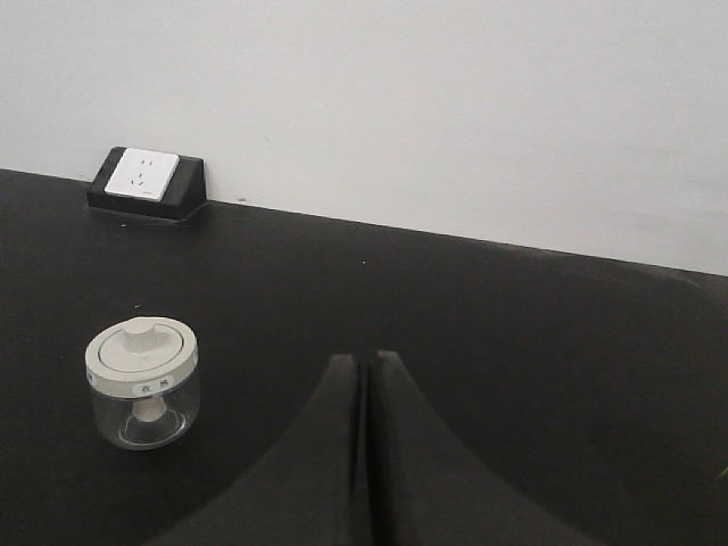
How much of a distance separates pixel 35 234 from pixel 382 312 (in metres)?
0.48

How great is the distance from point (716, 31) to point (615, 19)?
0.379 ft

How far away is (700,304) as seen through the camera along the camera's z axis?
0.72 meters

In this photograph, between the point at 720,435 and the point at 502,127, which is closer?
the point at 720,435

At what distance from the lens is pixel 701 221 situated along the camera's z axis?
30.36 inches

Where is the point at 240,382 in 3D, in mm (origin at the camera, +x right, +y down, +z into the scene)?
(-120, 121, 521)

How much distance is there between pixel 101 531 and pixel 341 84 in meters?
0.59

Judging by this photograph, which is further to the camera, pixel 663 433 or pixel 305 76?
pixel 305 76

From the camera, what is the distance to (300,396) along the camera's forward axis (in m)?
0.51

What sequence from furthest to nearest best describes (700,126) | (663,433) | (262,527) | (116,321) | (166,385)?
(700,126)
(116,321)
(663,433)
(166,385)
(262,527)

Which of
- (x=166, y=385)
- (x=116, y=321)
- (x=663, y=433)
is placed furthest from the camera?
(x=116, y=321)

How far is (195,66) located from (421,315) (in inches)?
18.90

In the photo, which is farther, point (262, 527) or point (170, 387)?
point (170, 387)

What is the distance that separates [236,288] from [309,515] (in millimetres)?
621

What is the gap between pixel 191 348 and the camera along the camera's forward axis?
0.44 metres

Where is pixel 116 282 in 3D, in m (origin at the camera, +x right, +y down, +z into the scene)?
(-0.297, 0.034, 0.655)

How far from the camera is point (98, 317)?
0.59m

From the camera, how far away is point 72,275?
25.94 inches

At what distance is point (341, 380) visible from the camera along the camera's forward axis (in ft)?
0.33

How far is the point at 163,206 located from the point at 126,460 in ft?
1.46

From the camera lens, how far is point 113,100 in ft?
2.75

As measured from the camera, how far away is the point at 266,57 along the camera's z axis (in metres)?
0.77

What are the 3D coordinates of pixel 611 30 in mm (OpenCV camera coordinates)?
(292, -270, 675)
